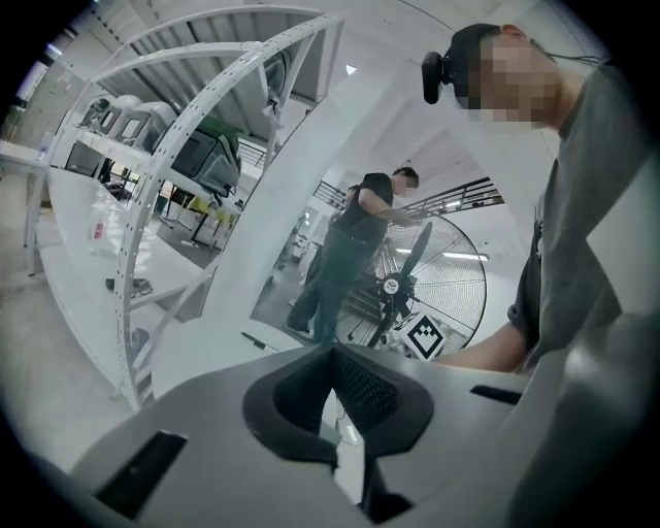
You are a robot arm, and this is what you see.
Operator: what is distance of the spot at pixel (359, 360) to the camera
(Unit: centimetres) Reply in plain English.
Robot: Seen from the camera, the spot at pixel (359, 360) lies at a depth of 8.0 centimetres.
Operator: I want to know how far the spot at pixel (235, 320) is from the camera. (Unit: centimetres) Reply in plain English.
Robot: The camera is separated from the spot at pixel (235, 320) by 49.9 centimetres.
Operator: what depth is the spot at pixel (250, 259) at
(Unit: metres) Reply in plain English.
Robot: The spot at pixel (250, 259) appears at a camera distance of 0.674 metres.
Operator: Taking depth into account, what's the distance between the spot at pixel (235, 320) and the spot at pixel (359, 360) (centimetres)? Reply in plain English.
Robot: A string stretched from the spot at pixel (235, 320) to the spot at pixel (359, 360) would measure 57.0 centimetres.
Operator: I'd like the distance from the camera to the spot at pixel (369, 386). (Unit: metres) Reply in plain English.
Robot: From the lens, the spot at pixel (369, 386) is about 0.065 metres away.
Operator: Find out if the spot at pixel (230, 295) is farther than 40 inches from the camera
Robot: no
